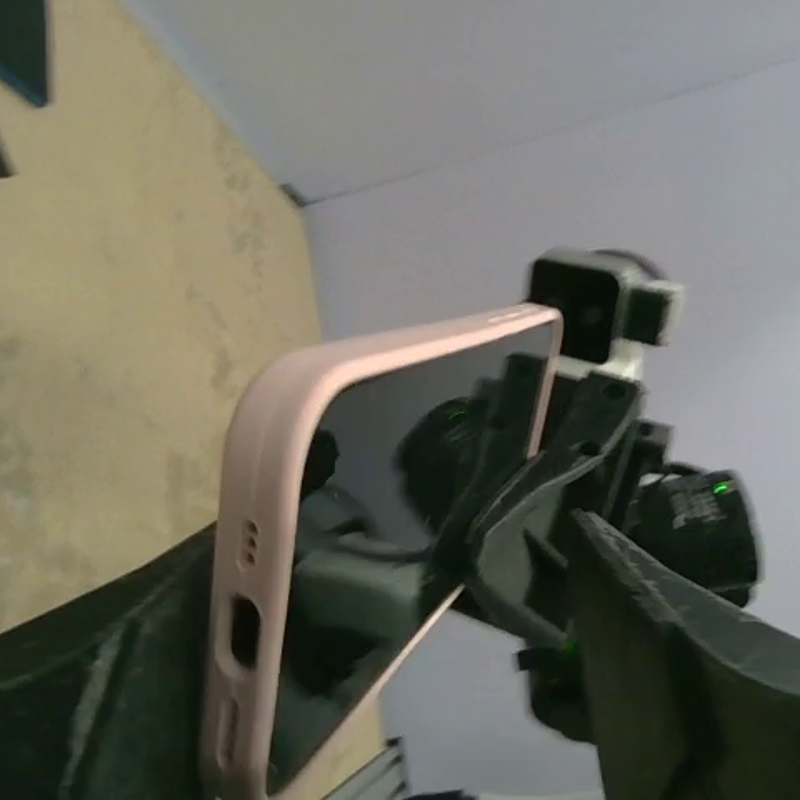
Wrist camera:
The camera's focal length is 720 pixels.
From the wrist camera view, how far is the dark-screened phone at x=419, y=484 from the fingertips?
0.008m
